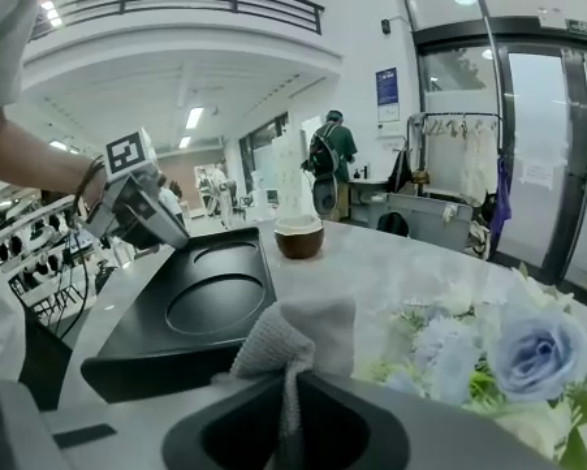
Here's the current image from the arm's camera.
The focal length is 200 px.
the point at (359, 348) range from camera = 17 cm
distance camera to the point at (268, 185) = 511 cm
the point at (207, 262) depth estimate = 22 cm
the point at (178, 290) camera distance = 16 cm
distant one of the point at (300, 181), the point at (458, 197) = the point at (300, 181)
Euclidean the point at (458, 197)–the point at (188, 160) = 561 cm
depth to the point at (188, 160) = 476 cm
